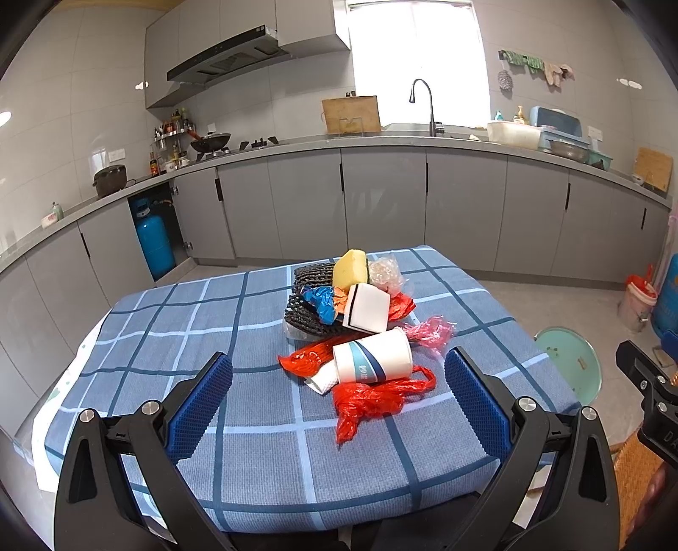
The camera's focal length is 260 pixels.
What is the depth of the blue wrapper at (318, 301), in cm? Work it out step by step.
Physical size: about 4.6 cm
Edge pixels: (317, 287), (321, 322)
Size in the image = sqrt((321 - 317)^2 + (322 - 287)^2) = 35 px
Distance from the camera = focal length * physical size / size in the image = 260 * 4.6 / 35 = 34.2 cm
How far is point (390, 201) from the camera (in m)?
1.283
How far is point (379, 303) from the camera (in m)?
0.343
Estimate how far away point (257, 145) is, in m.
1.512
